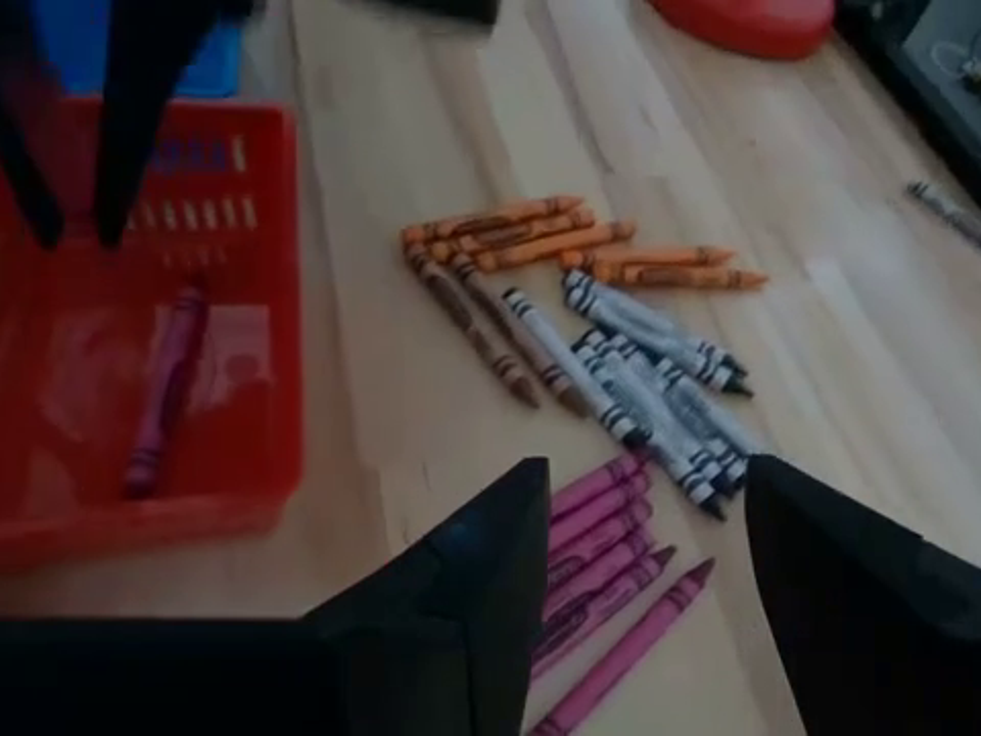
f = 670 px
Direction to move the gripper sideways, toward the orange crayons at (538, 234): left.
The translation of the orange crayons at (538, 234) that puts it where the magenta crayons at (612, 553) is, in camera coordinates, is 3.1cm right, 12.7cm down and 7.3cm back.
The way the magenta crayons at (612, 553) must go, vertically in the frame, to land at the grey-silver crayons at (640, 389) is up.
